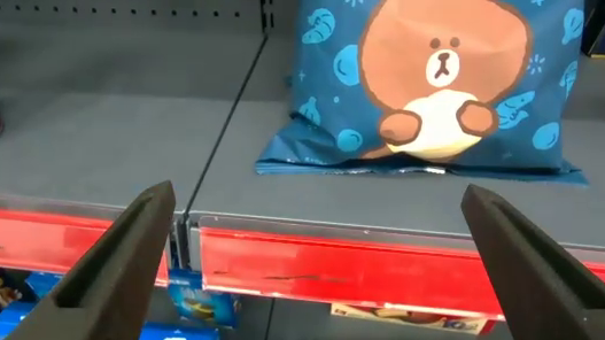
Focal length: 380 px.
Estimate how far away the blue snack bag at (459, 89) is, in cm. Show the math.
Physical size ≈ 16.4 cm
Edges: (292, 88), (571, 90)
Size in pixels = √((571 - 292)² + (90 - 88)²) = 279 px
Distance = focal length · physical size / size in pixels = 380 · 16.4 / 279 = 22.3 cm
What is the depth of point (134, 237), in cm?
9.5
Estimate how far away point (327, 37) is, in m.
0.21
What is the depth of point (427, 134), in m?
0.22
